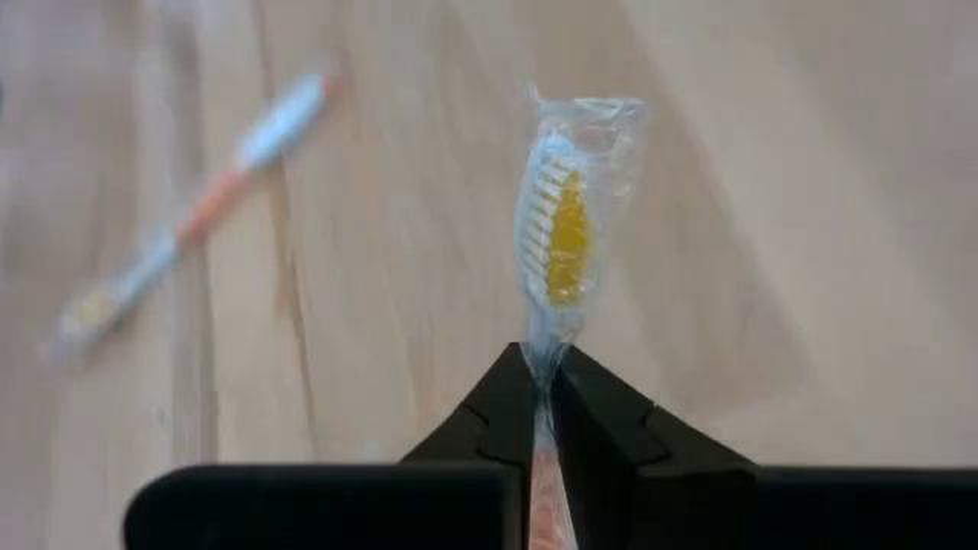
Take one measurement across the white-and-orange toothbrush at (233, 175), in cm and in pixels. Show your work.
Actual span ≈ 21.4 cm
Endpoints: (47, 358), (340, 72)
Span in pixels = √((340 - 47)² + (358 - 72)²) = 409 px
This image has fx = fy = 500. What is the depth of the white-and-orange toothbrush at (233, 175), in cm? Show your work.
Depth = focal length · actual span / span in pixels = 500 · 21.4 / 409 = 26.2 cm
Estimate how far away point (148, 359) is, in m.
0.24
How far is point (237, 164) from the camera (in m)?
0.26
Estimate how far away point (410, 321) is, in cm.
20.9
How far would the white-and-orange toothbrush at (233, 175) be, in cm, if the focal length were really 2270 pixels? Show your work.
Depth = focal length · actual span / span in pixels = 2270 · 21.4 / 409 = 118.8 cm
